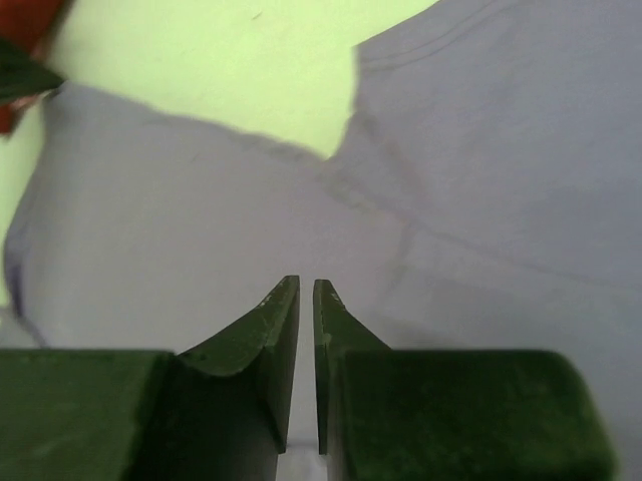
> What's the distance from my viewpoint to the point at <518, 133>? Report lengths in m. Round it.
approx. 0.20 meters
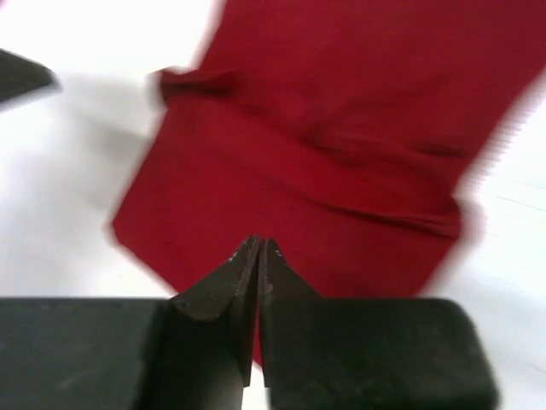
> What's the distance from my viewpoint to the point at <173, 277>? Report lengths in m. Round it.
approx. 0.32 meters
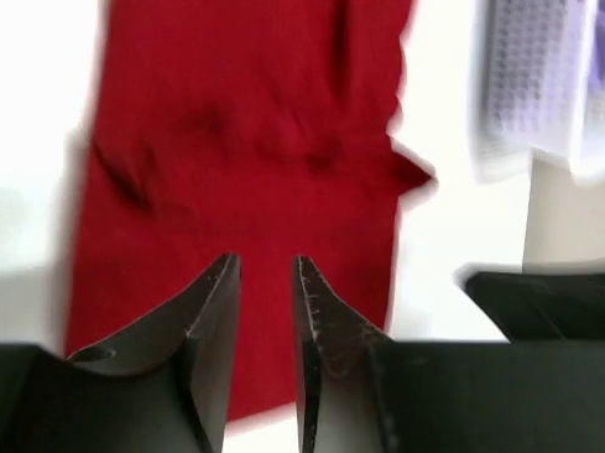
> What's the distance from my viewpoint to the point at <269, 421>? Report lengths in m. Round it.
approx. 0.36 meters
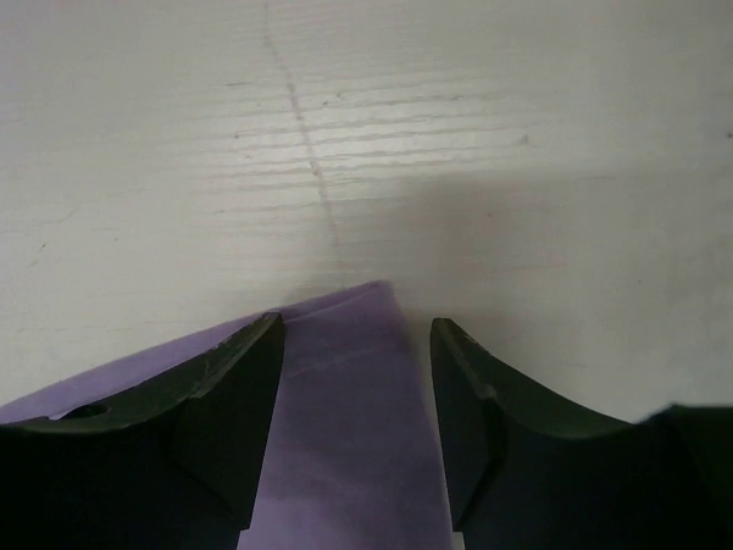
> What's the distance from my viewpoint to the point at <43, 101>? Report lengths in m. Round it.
approx. 0.15 meters
